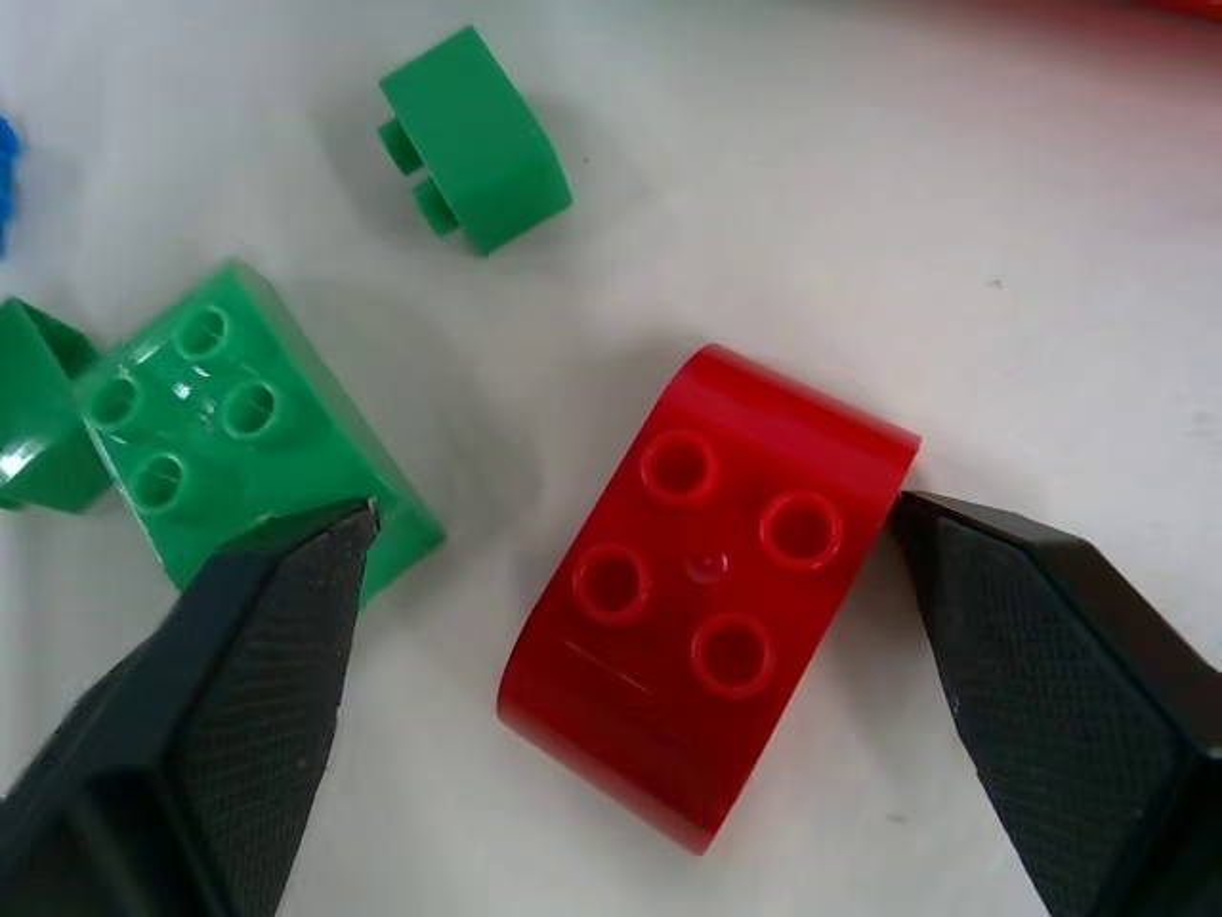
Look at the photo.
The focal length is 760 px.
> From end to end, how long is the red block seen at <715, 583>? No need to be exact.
Roughly 2 in
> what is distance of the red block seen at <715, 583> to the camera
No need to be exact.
Roughly 3 in
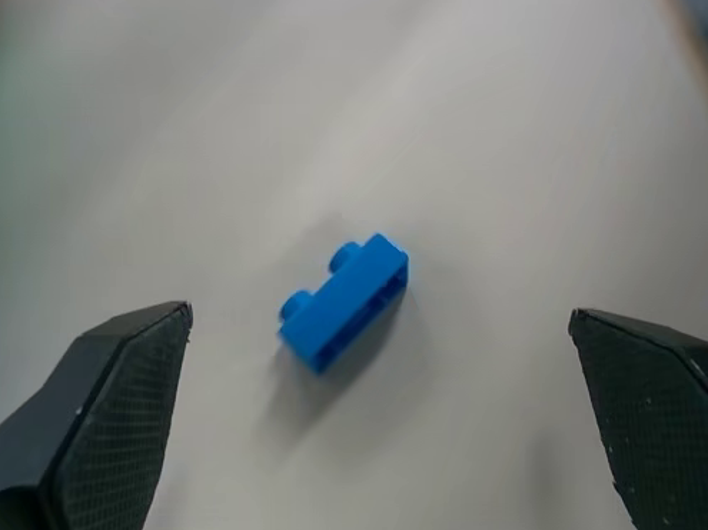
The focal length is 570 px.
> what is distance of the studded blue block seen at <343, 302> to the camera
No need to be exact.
Roughly 5 in
